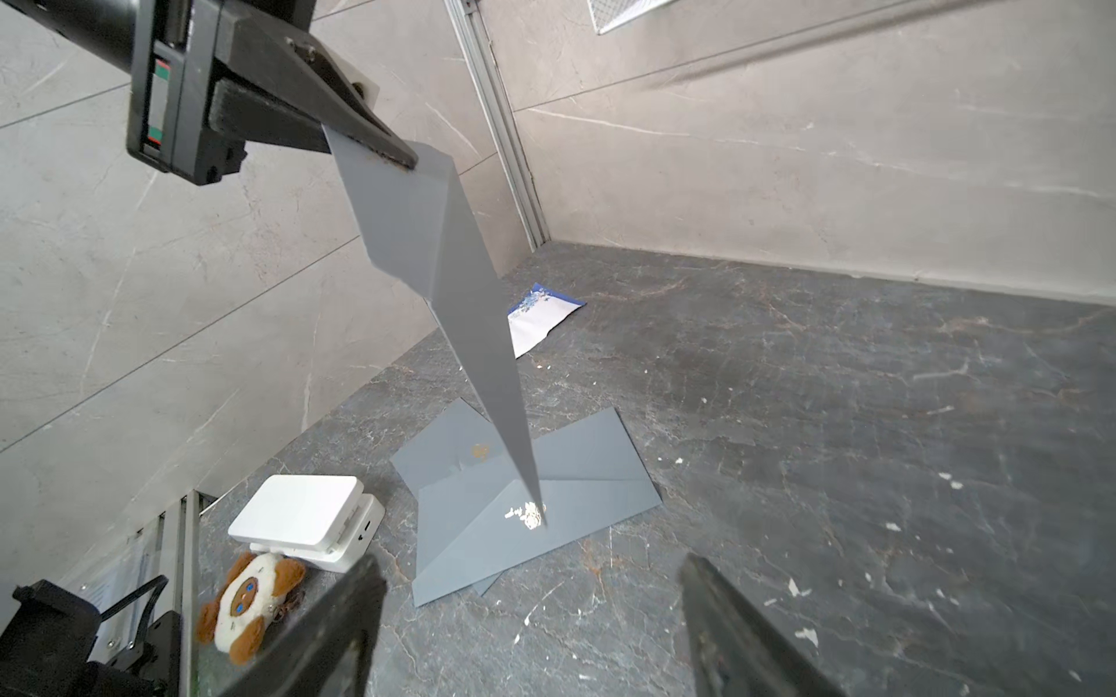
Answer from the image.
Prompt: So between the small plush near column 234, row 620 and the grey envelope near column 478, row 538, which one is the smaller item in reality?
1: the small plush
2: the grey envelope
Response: 1

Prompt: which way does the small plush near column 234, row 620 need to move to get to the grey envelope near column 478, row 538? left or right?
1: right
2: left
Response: 1

